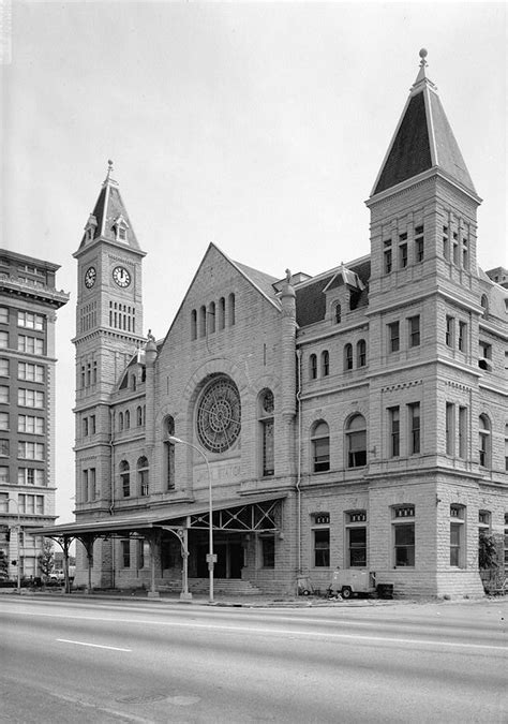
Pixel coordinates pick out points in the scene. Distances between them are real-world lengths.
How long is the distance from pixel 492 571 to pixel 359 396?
1079cm

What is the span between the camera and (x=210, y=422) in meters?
53.9

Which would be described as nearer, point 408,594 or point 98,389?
point 408,594

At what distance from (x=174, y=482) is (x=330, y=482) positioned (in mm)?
15209

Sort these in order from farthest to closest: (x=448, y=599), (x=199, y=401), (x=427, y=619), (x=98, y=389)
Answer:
1. (x=98, y=389)
2. (x=199, y=401)
3. (x=448, y=599)
4. (x=427, y=619)

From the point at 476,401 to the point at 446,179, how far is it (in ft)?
36.0

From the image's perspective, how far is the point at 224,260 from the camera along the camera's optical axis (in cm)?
5341

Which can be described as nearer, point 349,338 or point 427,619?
point 427,619

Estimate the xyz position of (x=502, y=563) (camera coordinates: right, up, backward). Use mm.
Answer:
(12598, -10231, -42906)

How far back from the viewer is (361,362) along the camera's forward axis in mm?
44062

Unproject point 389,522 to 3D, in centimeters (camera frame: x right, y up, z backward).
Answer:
(646, -766, -4025)

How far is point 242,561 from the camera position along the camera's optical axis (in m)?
49.5

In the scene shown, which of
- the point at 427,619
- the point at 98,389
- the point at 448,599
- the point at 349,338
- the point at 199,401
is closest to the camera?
the point at 427,619

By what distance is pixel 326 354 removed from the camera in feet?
151

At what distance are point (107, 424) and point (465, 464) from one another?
108ft

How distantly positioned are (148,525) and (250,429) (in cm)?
938

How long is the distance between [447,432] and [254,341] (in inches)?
557

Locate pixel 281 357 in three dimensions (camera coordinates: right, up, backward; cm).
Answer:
(155, 24, -4778)

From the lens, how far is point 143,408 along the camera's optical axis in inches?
2448

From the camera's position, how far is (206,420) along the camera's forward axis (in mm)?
54344

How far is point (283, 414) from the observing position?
154 feet

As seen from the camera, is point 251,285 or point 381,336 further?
point 251,285

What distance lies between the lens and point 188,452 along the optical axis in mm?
54625
